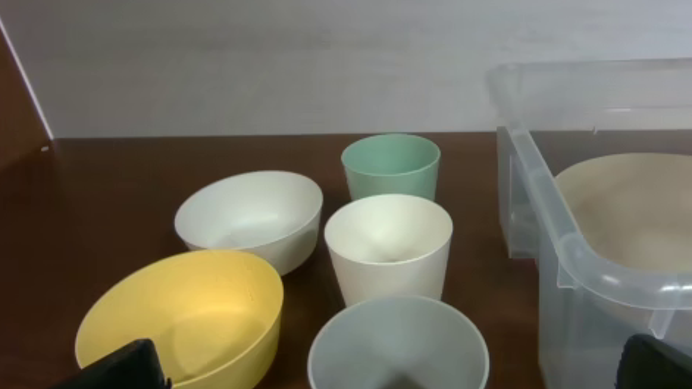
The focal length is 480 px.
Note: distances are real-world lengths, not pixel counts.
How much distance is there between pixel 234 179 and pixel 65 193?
0.831 feet

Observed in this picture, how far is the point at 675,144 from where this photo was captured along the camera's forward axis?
0.385 meters

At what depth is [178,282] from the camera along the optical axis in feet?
1.152

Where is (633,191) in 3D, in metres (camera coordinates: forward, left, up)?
(0.381, -0.245, 0.002)

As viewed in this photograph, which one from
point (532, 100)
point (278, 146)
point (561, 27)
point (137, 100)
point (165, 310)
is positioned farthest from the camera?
point (137, 100)

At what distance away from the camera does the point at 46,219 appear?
1.732 ft

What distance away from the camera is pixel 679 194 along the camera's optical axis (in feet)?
1.222

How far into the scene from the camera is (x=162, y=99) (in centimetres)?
67.1

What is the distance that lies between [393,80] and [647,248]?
14.06 inches

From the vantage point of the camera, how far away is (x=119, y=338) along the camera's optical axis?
0.318m

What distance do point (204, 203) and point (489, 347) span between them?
0.883 feet

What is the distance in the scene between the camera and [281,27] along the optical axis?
595 mm

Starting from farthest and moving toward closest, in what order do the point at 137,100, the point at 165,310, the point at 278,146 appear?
the point at 137,100 > the point at 278,146 > the point at 165,310

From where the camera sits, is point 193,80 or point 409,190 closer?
point 409,190

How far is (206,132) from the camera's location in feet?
2.243

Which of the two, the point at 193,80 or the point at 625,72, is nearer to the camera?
the point at 625,72

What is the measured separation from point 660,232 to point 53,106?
763mm

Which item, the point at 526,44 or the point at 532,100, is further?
the point at 526,44

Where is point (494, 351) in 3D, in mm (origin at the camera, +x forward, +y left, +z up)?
(303, -98, -103)

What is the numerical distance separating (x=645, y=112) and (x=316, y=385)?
0.348 meters

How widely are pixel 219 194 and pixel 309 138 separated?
8.69 inches

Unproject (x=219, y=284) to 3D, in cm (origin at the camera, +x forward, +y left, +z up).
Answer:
(35.4, 8.9, -6.4)

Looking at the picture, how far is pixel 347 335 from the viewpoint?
0.764 ft
